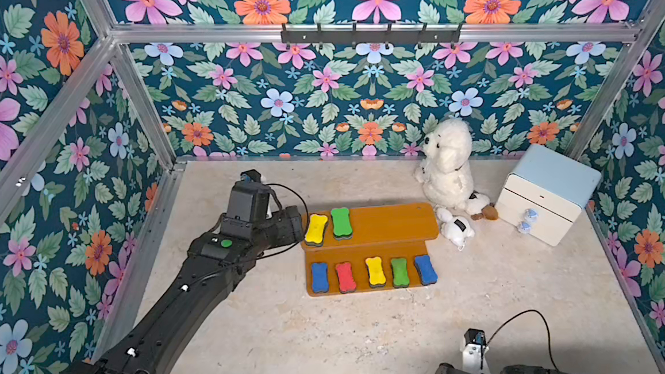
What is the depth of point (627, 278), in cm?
103.1
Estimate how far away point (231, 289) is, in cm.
58.4
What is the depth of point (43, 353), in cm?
78.8
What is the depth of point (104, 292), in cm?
97.5
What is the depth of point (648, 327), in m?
0.957
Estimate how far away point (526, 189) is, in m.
0.975
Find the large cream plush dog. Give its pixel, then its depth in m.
(446, 169), 0.990 m
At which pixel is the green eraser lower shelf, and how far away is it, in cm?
(400, 279), 94.7 cm
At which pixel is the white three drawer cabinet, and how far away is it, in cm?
(558, 188), 96.7 cm
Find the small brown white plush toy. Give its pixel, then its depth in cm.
(478, 206), 109.1 cm
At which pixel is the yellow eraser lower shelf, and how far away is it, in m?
(377, 276), 0.958 m
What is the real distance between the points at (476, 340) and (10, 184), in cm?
81.6
